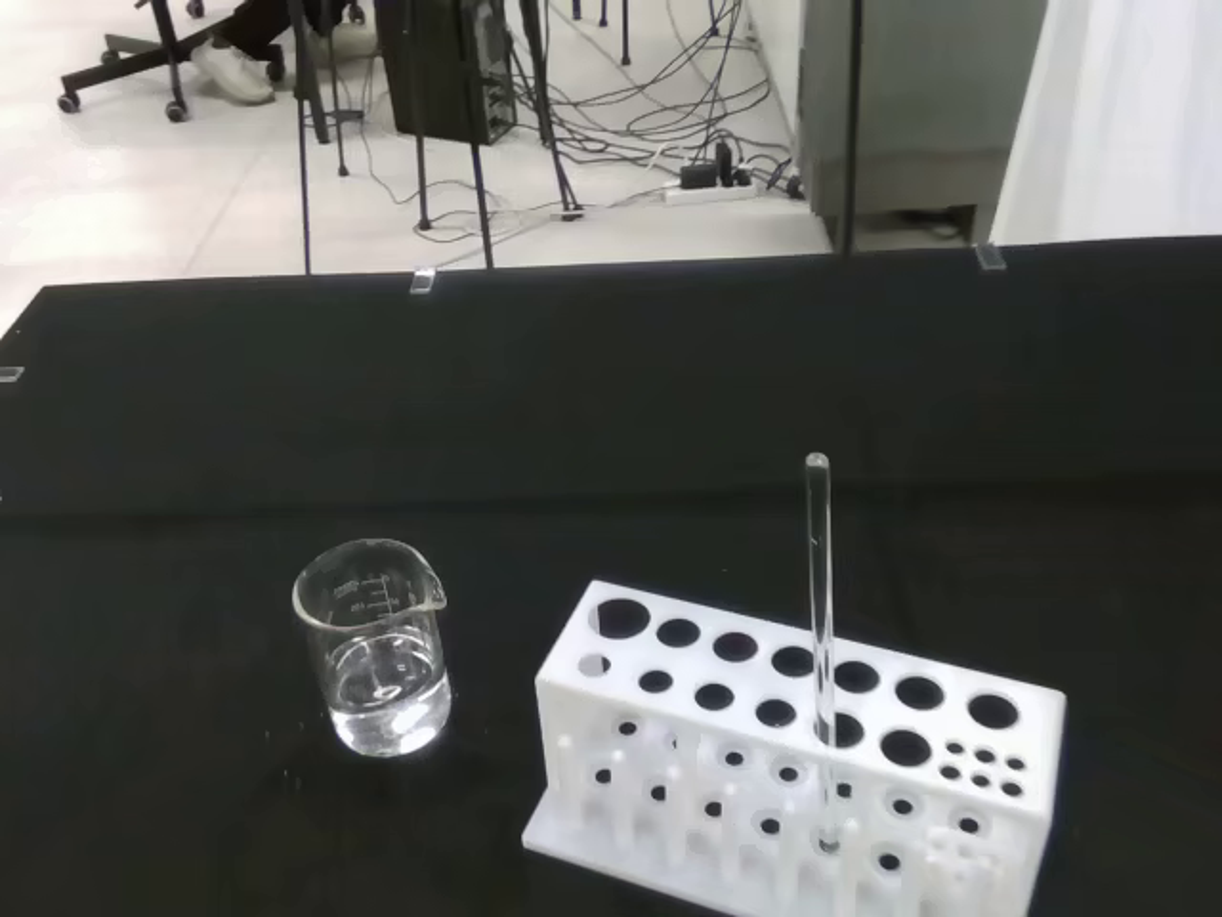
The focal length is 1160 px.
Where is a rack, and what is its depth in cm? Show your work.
Pixel: (802, 767)
Opposite edges: (542, 731), (1053, 798)
Size in pixels = sqrt((1053 - 542)^2 + (798 - 731)^2) = 515 px
Real size ≈ 22.7 cm
Distance from the camera = focal length * real size / size in pixels = 1160 * 22.7 / 515 = 51.1 cm
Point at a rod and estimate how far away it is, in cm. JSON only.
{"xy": [821, 612], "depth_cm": 45.1}
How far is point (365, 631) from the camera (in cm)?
57.1
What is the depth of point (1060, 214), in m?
1.823
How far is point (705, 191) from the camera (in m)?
2.872
